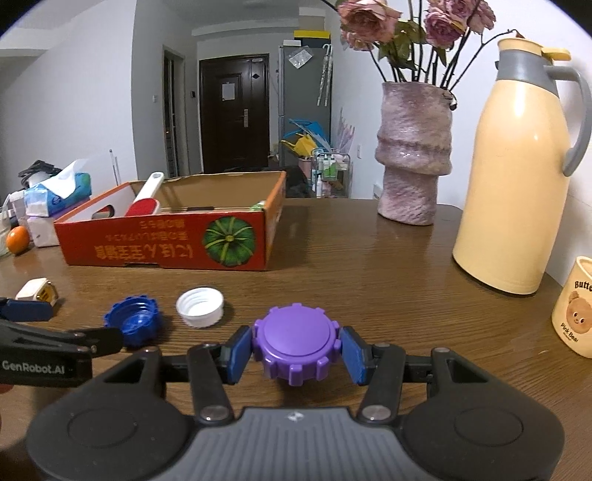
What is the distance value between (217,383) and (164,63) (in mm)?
3875

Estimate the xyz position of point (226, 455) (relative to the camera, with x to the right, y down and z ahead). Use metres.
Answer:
(-0.013, 0.036, 0.042)

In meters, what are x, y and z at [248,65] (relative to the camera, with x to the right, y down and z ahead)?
(-0.783, -3.272, 3.550)

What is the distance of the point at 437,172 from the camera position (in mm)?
378

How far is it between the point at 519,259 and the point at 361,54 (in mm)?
1755

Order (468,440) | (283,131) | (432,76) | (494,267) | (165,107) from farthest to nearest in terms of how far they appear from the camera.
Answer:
(165,107) → (283,131) → (432,76) → (494,267) → (468,440)

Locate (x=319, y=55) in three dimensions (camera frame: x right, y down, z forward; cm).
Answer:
(23.7, -219.7, 223.6)

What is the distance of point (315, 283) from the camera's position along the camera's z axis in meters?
0.286

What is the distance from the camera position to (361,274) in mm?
301

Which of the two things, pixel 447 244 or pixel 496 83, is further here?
pixel 447 244

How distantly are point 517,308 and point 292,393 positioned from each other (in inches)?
10.44

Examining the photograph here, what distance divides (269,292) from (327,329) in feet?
0.445

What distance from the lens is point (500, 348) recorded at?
191mm

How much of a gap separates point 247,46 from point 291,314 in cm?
488.0

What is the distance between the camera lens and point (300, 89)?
2434 mm

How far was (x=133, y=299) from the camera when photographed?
8.71 inches

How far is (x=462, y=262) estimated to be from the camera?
307 millimetres

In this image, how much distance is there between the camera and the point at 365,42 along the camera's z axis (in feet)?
1.161

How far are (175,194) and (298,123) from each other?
2203 millimetres

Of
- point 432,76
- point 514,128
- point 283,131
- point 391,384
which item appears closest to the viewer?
point 391,384

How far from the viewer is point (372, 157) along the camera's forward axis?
1.404 m

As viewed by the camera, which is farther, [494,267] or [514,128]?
[494,267]

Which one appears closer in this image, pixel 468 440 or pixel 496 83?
pixel 468 440
